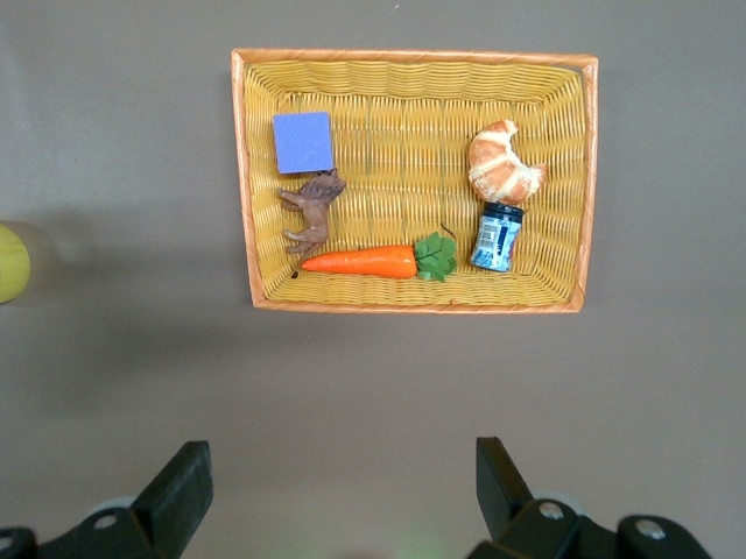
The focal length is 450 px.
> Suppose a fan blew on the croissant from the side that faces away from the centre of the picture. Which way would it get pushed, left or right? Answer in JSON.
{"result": "left"}
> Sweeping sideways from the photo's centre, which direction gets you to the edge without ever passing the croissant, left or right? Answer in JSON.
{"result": "left"}
